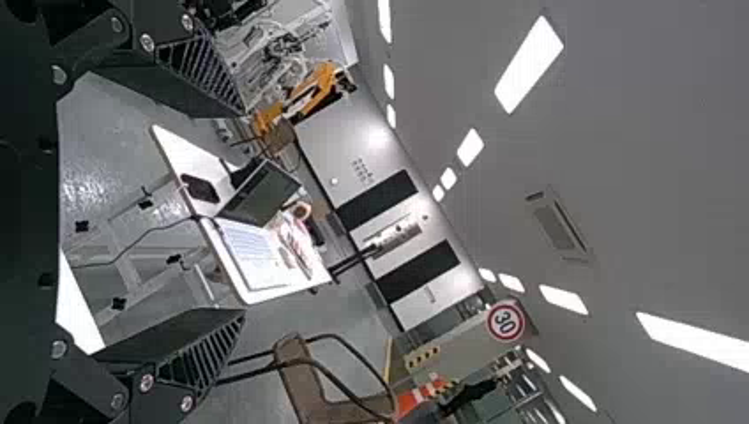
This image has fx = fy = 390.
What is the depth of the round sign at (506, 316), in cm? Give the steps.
Actual size ≈ 45.7 cm
Edges: (506, 301), (506, 340)
Size in the image = 340 - 301 = 39 px
Distance = focal length * actual size / size in the image = 390 * 45.7 / 39 = 457.0 cm
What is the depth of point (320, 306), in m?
4.60
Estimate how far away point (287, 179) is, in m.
1.31
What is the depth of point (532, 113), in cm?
342.6
